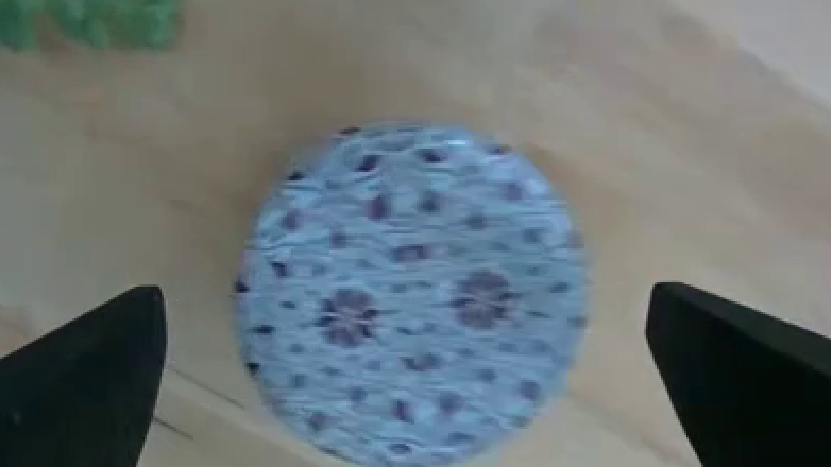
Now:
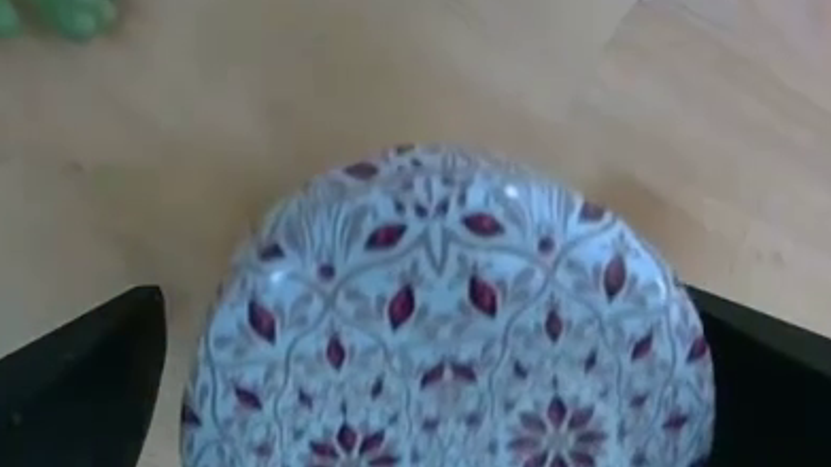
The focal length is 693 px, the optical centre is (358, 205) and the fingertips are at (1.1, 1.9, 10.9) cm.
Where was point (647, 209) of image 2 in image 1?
[561, 174]
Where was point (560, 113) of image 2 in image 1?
[493, 104]
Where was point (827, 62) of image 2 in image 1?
[680, 68]
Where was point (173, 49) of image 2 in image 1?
[217, 58]
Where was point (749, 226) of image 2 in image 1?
[636, 188]
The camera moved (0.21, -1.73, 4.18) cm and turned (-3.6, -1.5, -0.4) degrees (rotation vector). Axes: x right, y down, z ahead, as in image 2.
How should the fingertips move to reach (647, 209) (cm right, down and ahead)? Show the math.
In image 1: (561, 174)
Lens distortion: small
With the camera's turn undone = (561, 174) rotated by (3.6, 1.5, 0.4) degrees = (582, 131)
Parallax in y = 131 - 209 = -78 px
Pixels from centre = 131 - 205 = -74 px
Depth = (focal length * move down - pixels from centre * move ahead) / parallax = (693 * (-1.73) - (-74) * 4.18) / (-78) = (-1198.89 - (-309.32)) / (-78) = -889.57 / (-78) = 11.4 cm
Right of the camera = (x - centre x) * depth / focal length = (647 - 358) * 11.4 / 693 = 4.8 cm
Down from the camera = (y - centre y) * depth / focal length = (209 - 205) * 11.4 / 693 = 0.1 cm
Offset = (right, down, depth) - fingertips = (4.8, 0.1, 11.4) - (1.1, 1.9, 10.9) = (3.7, -1.8, 0.5) cm
Would the fingertips close on that exact spot? maybe
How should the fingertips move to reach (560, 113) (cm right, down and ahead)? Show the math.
In image 1: (493, 104)
Lens distortion: small
With the camera's turn undone = (493, 104) rotated by (3.6, 1.5, 0.4) degrees = (514, 59)
Parallax in y = 59 - 113 = -54 px
Pixels from centre = 59 - 205 = -146 px
Depth = (focal length * move down - pixels from centre * move ahead) / parallax = (693 * (-1.73) - (-146) * 4.18) / (-54) = (-1198.89 - (-610.28)) / (-54) = -588.61 / (-54) = 10.9 cm
Right of the camera = (x - centre x) * depth / focal length = (560 - 358) * 10.9 / 693 = 3.2 cm
Down from the camera = (y - centre y) * depth / focal length = (113 - 205) * 10.9 / 693 = -1.4 cm
Offset = (right, down, depth) - fingertips = (3.2, -1.4, 10.9) - (1.1, 1.9, 10.9) = (2.1, -3.3, 0.0) cm
Would the fingertips close on that exact spot? no
